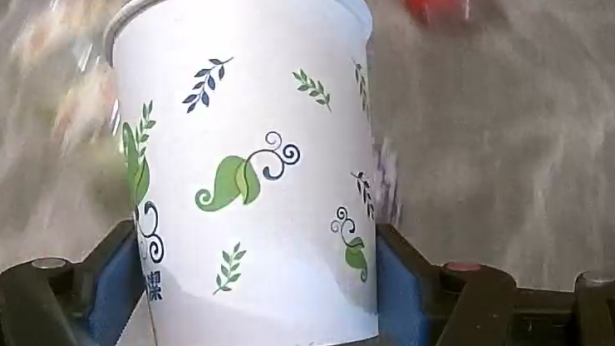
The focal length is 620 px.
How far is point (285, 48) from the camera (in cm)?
13.2
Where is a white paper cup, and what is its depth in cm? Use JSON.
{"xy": [243, 85], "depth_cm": 12.8}
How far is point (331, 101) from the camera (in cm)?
13.3
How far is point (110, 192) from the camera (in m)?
0.269
